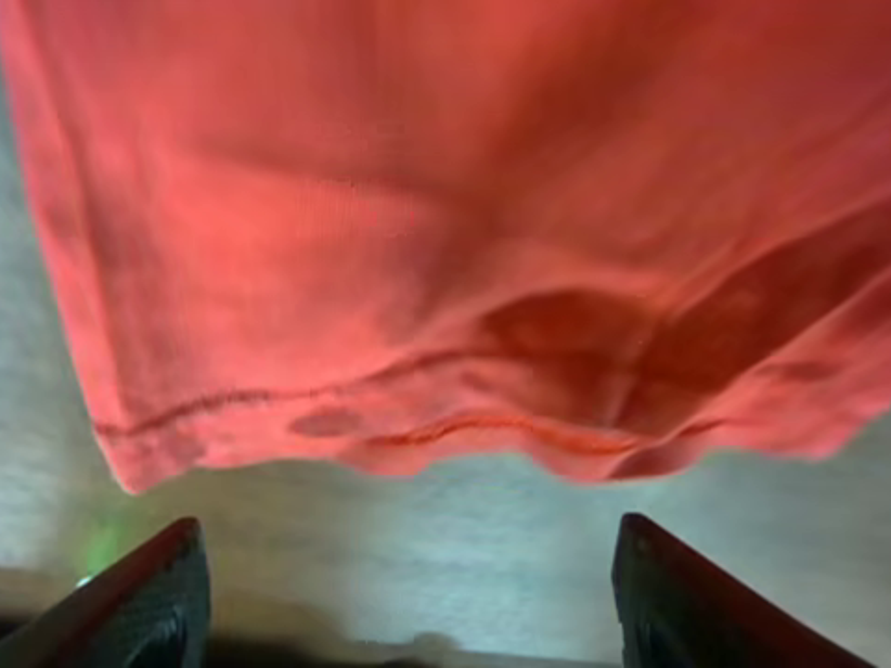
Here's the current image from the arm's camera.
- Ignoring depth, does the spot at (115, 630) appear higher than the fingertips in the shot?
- no
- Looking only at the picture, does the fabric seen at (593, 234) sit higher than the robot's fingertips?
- yes
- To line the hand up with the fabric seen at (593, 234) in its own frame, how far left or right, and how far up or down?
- 3.5 centimeters right and 3.8 centimeters up
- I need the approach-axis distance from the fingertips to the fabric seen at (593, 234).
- around 4.2 centimeters
